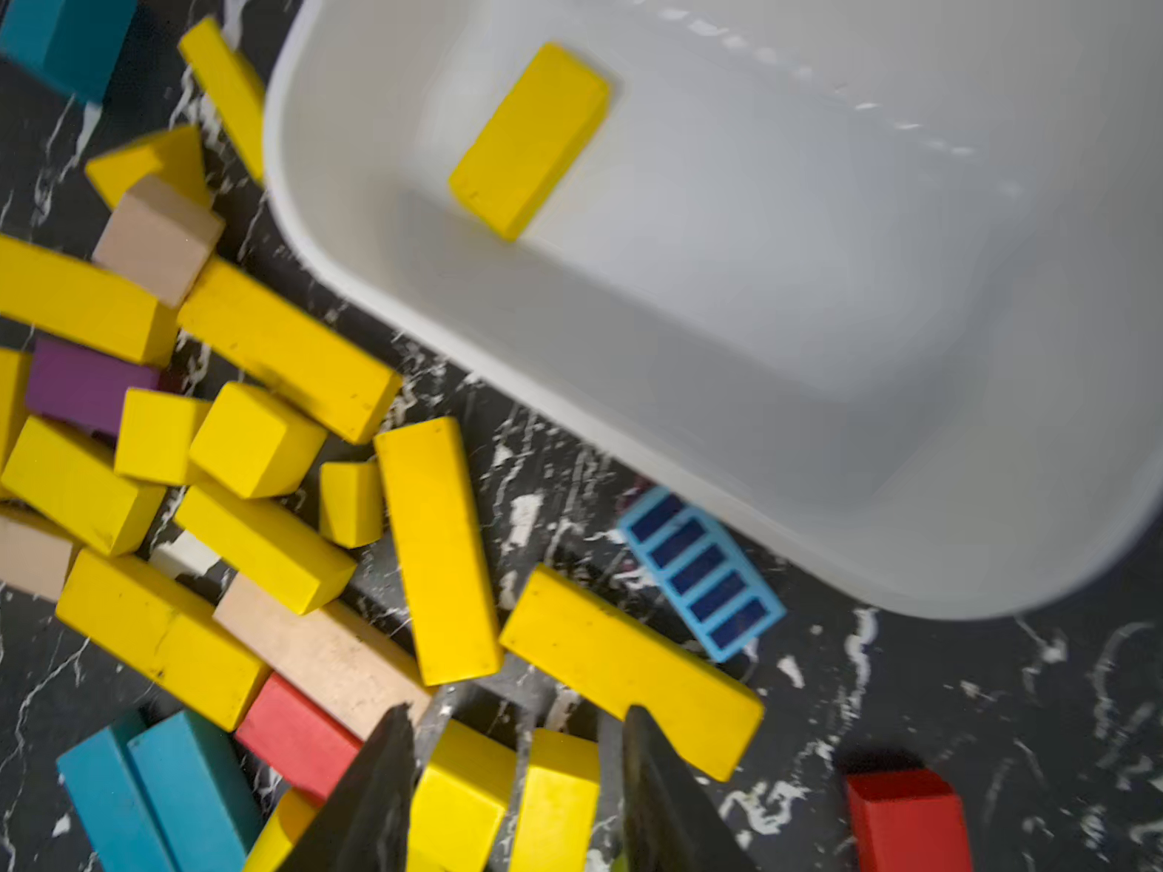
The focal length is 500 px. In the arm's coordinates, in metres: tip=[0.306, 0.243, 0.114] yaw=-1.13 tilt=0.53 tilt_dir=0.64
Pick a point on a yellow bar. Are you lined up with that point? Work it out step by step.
Yellow bar: at (566, 633)
Where the gripper would land: (548, 614)
Error right in the image ≈ 0.007 m
Error up in the image ≈ -0.007 m
Image right, in the arm's axes = (cos(yaw), sin(yaw)) = (cos(-1.13), sin(-1.13)) = (0.427, -0.904)
Image up, in the arm's axes = (-sin(yaw), cos(yaw)) = (0.904, 0.427)
Move = error right * image right + error up * image up = 0.007 * (0.427, -0.904) + (-0.007) * (0.904, 0.427) = (-0.003, -0.009) m
Target = tip + move = (0.306, 0.243) + (-0.003, -0.009) = (0.303, 0.234) m
Length of the move = sqrt((-0.003)^2 + (-0.009)^2) = 0.009 m
Lined up (within 0.02 m)? 0.009 < 0.02, so yes
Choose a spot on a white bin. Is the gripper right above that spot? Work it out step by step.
White bin: at (872, 282)
Where the gripper would land: (548, 614)
Error right in the image ≈ 0.116 m
Error up in the image ≈ 0.112 m
Image right, in the arm's axes = (cos(yaw), sin(yaw)) = (cos(-1.13), sin(-1.13)) = (0.427, -0.904)
Image up, in the arm's axes = (-sin(yaw), cos(yaw)) = (0.904, 0.427)
Move = error right * image right + error up * image up = 0.116 * (0.427, -0.904) + 0.112 * (0.904, 0.427) = (0.151, -0.057) m
Target = tip + move = (0.306, 0.243) + (0.151, -0.057) = (0.457, 0.186) m
Length of the move = sqrt(0.151^2 + (-0.057)^2) = 0.161 m
Lined up (within 0.02 m)? 0.161 >= 0.02, so no
